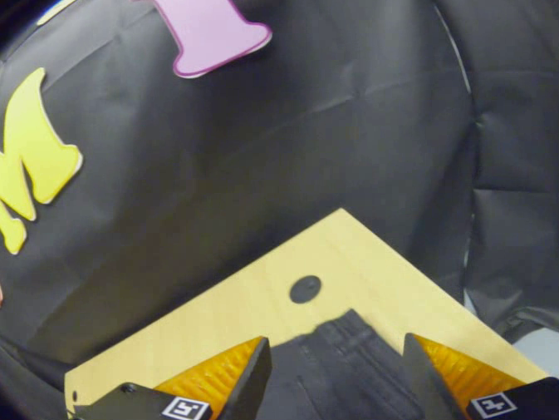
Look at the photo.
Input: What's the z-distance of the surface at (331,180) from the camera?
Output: About 19.7 in.
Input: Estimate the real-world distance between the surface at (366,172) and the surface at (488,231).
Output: About 18.2 in.
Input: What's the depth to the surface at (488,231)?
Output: About 23.4 in.
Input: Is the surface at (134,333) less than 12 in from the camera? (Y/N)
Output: N.
